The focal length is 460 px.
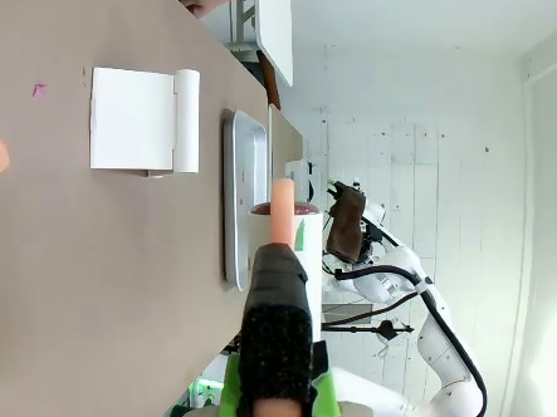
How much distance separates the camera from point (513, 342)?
3660 mm

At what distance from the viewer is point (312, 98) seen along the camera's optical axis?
3.91 metres

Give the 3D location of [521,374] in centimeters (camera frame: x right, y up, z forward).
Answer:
(219.2, -144.0, 349.3)

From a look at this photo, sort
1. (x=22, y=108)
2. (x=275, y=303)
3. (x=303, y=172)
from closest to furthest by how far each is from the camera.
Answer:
1. (x=275, y=303)
2. (x=22, y=108)
3. (x=303, y=172)

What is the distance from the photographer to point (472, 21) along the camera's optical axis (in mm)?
2972

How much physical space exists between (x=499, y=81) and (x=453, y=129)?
2.051 ft

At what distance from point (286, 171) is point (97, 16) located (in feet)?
7.16

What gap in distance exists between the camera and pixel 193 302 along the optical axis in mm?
698

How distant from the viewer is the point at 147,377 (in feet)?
1.74

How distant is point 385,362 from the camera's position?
150.91 inches

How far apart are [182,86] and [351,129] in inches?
139.00

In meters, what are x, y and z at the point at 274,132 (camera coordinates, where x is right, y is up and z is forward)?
(-0.016, 0.392, 2.334)

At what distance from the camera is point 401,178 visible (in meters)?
3.79

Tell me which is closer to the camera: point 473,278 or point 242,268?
point 242,268

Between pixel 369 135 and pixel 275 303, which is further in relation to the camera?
pixel 369 135

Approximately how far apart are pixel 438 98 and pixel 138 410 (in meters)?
3.72

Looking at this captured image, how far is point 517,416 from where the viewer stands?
3410 millimetres

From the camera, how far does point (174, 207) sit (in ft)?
2.05

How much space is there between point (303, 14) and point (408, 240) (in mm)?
2037

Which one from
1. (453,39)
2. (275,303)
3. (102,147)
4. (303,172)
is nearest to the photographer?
(275,303)

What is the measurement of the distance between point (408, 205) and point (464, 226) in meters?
0.53

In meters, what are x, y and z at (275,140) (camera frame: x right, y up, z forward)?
(-0.010, 0.357, 2.366)

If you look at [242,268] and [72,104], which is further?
[242,268]
